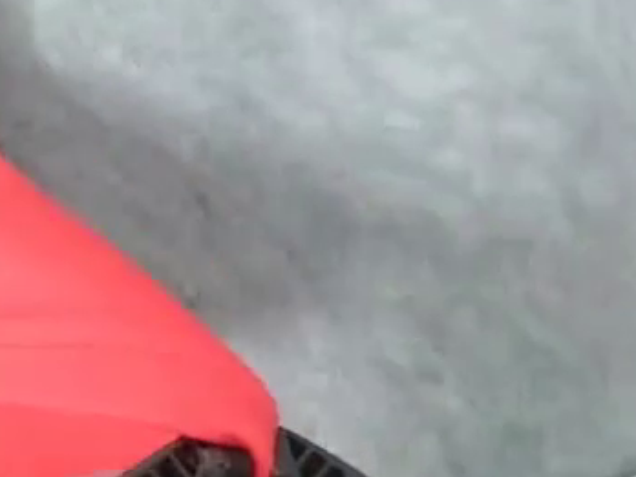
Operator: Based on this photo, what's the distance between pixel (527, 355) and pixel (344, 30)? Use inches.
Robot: Around 5.3 in
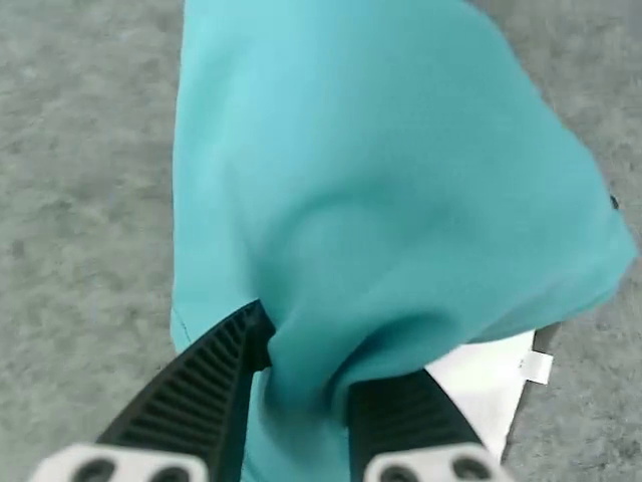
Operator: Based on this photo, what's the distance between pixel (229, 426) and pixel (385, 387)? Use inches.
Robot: Around 1.3 in
